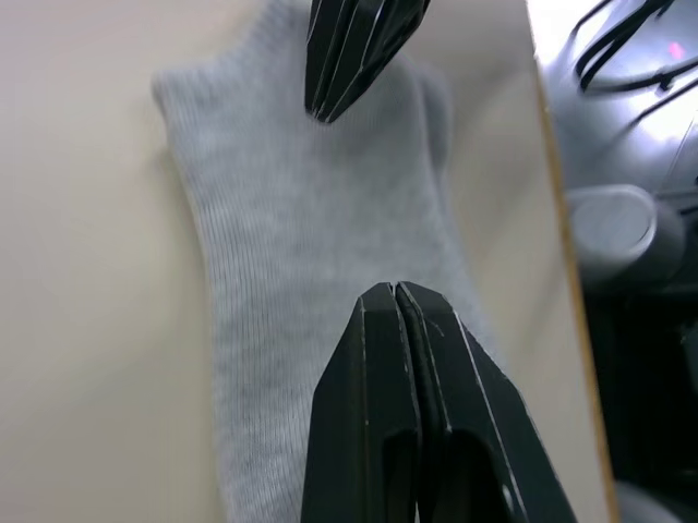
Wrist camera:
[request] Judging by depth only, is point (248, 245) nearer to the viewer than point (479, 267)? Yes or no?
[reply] Yes
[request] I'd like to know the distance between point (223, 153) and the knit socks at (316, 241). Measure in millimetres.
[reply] 39 mm
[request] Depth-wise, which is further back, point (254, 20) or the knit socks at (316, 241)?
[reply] Point (254, 20)
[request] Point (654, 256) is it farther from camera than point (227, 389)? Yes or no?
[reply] Yes
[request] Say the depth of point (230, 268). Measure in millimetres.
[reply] 115 mm
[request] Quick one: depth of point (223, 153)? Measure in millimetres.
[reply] 129 mm
